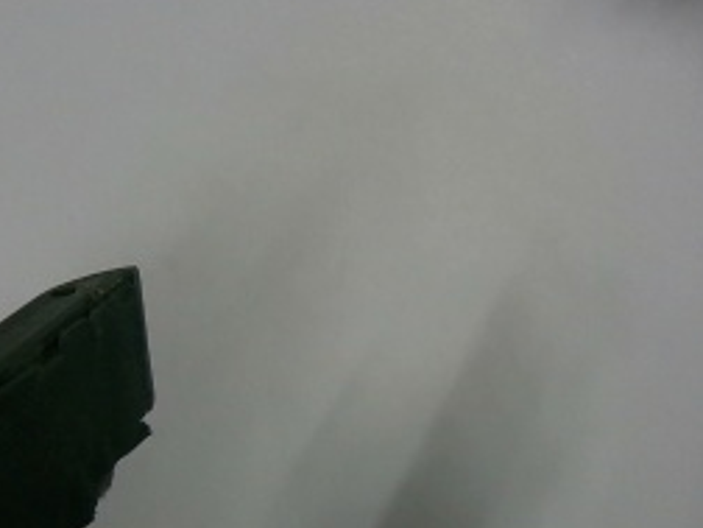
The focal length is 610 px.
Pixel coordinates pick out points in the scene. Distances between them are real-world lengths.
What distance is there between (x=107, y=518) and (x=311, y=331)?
0.06 m

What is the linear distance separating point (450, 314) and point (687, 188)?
0.10 meters

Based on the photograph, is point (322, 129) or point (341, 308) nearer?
point (341, 308)

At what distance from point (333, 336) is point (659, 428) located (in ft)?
0.30

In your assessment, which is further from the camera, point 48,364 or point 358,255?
point 358,255

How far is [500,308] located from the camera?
0.562 feet

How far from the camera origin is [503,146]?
0.655 feet

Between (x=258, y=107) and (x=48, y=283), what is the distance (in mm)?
81

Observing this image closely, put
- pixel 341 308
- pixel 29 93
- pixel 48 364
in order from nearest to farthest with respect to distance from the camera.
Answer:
pixel 48 364
pixel 341 308
pixel 29 93

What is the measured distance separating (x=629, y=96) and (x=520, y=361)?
0.12 m

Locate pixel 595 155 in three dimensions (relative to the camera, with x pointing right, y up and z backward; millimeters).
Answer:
(84, 37, -202)

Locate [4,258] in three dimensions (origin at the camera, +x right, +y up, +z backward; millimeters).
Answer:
(-90, 1, -163)

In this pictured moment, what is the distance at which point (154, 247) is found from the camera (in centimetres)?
16.9

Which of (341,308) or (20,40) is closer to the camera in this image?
(341,308)

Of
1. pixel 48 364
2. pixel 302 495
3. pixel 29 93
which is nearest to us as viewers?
pixel 48 364

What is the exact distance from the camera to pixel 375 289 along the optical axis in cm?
17.0

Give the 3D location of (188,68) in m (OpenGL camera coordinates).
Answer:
(-0.052, 0.063, -0.200)

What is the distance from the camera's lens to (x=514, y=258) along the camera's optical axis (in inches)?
7.08

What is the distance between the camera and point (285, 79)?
7.98 inches

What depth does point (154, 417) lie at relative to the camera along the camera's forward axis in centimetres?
14.8

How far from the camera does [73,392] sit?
72mm

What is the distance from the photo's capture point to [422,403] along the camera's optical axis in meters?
0.16

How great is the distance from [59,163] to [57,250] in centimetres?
2.8
